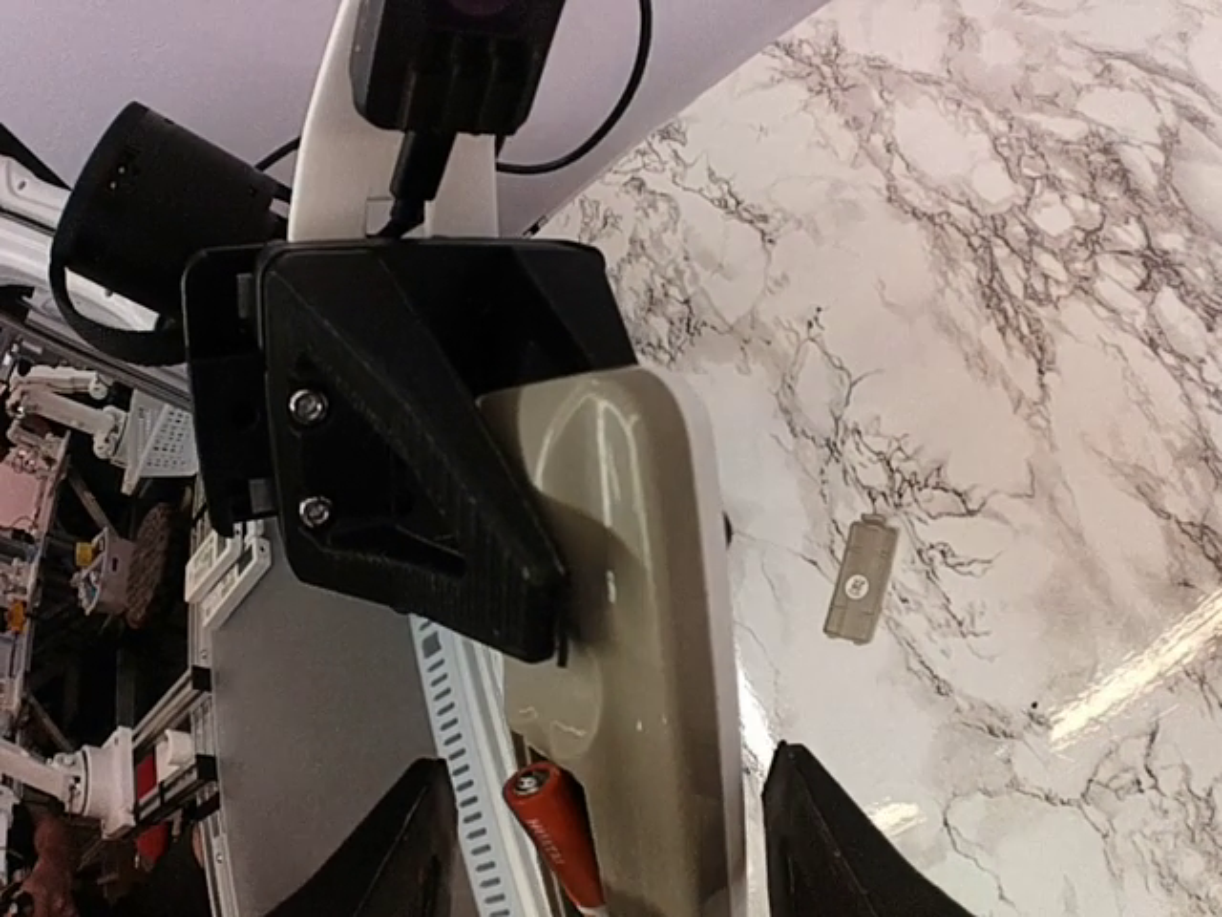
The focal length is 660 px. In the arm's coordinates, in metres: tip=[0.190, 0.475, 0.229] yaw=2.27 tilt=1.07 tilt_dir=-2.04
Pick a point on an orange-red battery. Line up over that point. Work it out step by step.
Orange-red battery: at (541, 793)
Spot straight below the gripper: (611, 783)
Offset right in the picture ≈ -0.007 m
Offset up in the picture ≈ -0.002 m
Picture right, in the arm's axes = (cos(yaw), sin(yaw)) = (cos(2.27), sin(2.27)) = (-0.644, 0.765)
Picture up, in the arm's axes = (-sin(yaw), cos(yaw)) = (-0.765, -0.644)
Move = offset right * picture right + offset up * picture up = -0.007 * (-0.644, 0.765) + (-0.002) * (-0.765, -0.644) = (0.006, -0.004) m
New position = tip + move = (0.190, 0.475) + (0.006, -0.004) = (0.196, 0.471) m
Length of the move = sqrt(0.006^2 + (-0.004)^2) = 0.007 m
Lined up before moving (within 0.02 m)? 0.007 < 0.02, so yes
